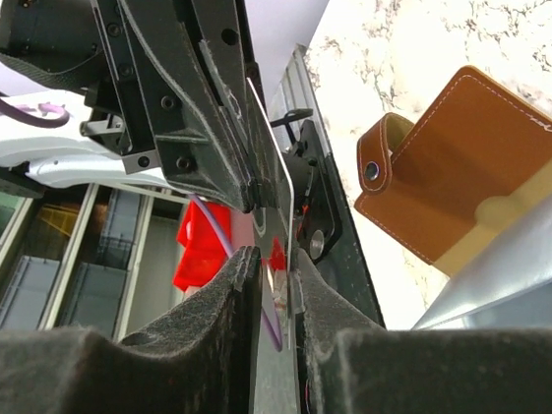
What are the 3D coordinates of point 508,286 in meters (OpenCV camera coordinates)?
(0.101, 0.034, 0.181)

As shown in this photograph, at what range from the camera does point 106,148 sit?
36.8cm

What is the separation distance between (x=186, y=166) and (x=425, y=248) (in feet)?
0.463

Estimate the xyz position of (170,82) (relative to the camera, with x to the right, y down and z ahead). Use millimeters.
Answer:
(-43, -51, 174)

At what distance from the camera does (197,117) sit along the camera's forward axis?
0.559 feet

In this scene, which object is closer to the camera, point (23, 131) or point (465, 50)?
point (465, 50)

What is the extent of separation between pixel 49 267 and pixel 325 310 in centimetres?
238.0

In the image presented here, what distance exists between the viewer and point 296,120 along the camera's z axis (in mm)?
549

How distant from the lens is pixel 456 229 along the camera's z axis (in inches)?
9.09

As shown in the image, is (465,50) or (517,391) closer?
(517,391)

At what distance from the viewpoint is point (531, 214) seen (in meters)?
0.197

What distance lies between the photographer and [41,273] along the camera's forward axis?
6.981 feet

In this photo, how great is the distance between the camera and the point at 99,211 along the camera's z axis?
251.0cm

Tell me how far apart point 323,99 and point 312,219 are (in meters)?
0.162

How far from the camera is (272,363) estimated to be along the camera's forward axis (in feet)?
1.593

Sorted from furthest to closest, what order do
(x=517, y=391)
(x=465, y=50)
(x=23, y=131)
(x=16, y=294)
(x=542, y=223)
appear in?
(x=16, y=294) > (x=23, y=131) > (x=465, y=50) > (x=542, y=223) > (x=517, y=391)

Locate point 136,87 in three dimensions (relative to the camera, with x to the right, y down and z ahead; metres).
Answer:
(-0.070, -0.060, 0.214)

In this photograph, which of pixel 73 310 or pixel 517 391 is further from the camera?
pixel 73 310

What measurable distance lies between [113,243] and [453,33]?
2.363 m

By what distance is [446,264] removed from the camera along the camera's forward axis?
0.242m

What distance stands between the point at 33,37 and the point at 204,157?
13.1 cm

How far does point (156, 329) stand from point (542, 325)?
175mm

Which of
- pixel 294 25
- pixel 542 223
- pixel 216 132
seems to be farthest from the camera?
pixel 294 25
